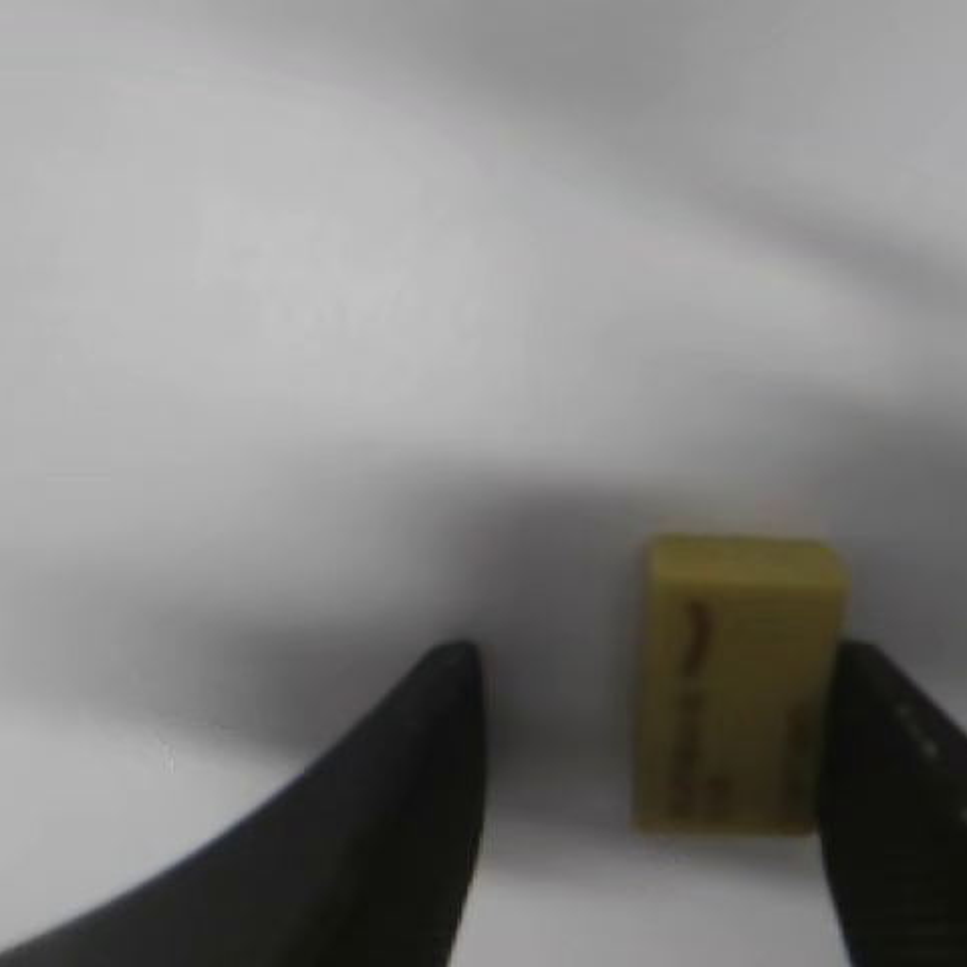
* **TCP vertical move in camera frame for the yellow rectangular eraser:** up
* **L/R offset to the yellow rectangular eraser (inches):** 0.4 to the right
